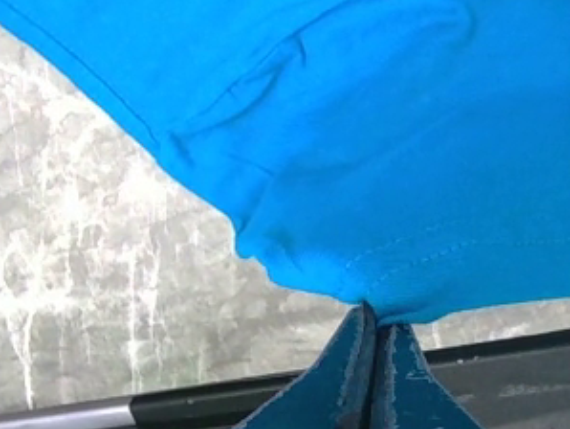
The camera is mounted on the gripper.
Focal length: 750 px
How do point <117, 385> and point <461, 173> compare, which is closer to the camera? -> point <461, 173>
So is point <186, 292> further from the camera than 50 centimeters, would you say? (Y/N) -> N
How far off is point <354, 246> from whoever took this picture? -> 27.1 centimeters
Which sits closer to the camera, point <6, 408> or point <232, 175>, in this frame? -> point <232, 175>
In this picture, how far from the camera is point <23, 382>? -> 34.6 centimeters
